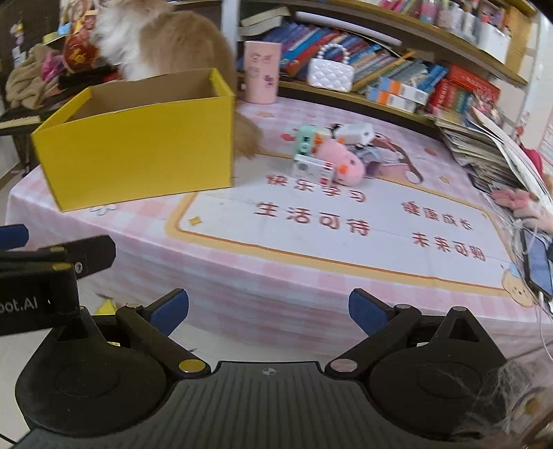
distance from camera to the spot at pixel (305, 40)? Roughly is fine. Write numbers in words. six hundred six millimetres
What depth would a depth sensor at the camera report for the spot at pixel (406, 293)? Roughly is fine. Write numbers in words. two hundred twenty-nine millimetres
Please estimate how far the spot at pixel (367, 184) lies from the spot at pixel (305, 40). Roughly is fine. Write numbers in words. five hundred forty-eight millimetres
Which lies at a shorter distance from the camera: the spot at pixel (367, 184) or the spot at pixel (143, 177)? the spot at pixel (143, 177)
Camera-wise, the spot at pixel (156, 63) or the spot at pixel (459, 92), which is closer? the spot at pixel (156, 63)
